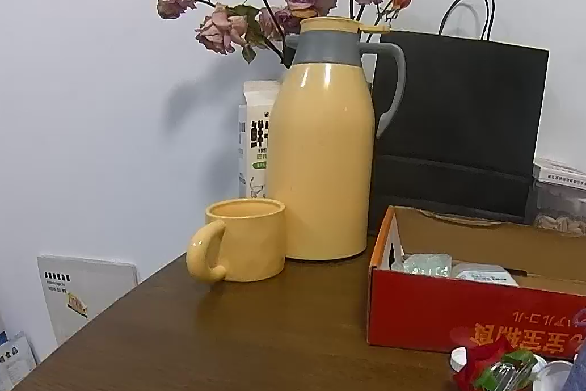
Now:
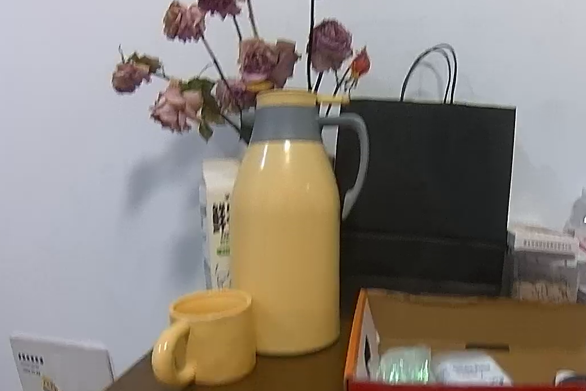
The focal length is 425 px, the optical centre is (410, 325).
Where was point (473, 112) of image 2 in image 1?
[507, 50]
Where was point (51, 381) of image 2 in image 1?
[77, 298]
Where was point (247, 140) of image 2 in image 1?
[288, 64]
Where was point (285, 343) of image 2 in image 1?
[313, 250]
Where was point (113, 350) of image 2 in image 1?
[140, 266]
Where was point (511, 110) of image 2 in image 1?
[545, 52]
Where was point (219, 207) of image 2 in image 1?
[258, 124]
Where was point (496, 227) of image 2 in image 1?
[522, 160]
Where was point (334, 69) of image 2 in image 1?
[377, 2]
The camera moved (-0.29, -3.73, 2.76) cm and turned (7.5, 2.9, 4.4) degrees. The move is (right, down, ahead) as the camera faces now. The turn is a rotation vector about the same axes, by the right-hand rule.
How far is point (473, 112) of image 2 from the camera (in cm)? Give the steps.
Same point in image 1: (507, 50)
Lens distortion: too large to triangulate
Depth ≈ 53.8 cm
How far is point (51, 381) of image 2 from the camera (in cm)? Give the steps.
Same point in image 1: (77, 298)
Lens distortion: too large to triangulate
Depth ≈ 81.7 cm
